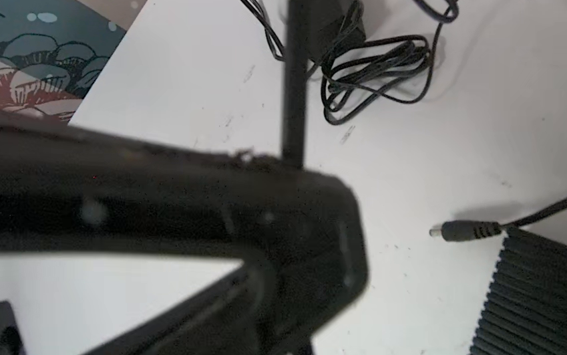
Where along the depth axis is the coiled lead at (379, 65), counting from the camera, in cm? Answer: 23.5
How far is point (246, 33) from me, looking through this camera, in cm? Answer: 32.6
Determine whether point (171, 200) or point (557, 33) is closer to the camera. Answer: point (171, 200)
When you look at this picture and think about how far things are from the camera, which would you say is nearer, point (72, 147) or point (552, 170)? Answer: point (72, 147)
